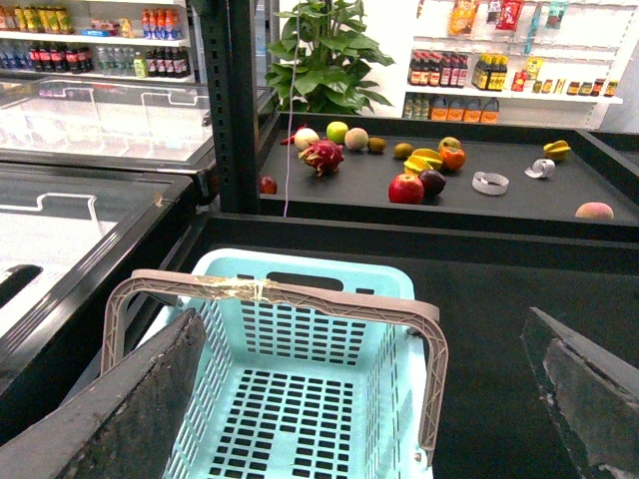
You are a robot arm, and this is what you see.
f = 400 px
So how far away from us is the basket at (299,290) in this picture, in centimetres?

32.1 cm.

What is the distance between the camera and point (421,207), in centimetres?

100.0 cm.

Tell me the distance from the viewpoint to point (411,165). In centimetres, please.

129.5 cm.

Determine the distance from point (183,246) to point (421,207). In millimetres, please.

576 mm.

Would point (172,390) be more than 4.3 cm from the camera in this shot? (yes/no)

Yes.

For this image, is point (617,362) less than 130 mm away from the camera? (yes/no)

Yes.

